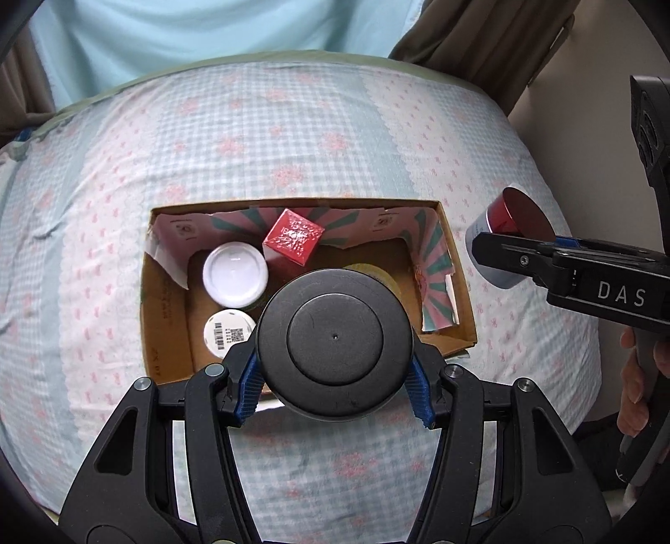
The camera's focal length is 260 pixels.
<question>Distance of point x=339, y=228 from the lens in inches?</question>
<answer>That's 11.2 inches.</answer>
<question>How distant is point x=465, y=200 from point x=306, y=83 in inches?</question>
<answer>Close to 15.1 inches.</answer>
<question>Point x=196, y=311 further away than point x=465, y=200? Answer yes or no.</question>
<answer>No.</answer>
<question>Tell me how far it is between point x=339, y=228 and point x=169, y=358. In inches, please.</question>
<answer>Somewhere around 9.0 inches.</answer>
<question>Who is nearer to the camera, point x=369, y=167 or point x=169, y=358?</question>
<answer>Pretty sure it's point x=169, y=358.</answer>
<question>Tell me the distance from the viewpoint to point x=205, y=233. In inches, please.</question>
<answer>It's roughly 10.0 inches from the lens.</answer>
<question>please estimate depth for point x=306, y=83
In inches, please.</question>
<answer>Its depth is about 17.2 inches.</answer>
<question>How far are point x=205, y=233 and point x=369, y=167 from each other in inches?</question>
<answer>Best guess: 10.4 inches.</answer>
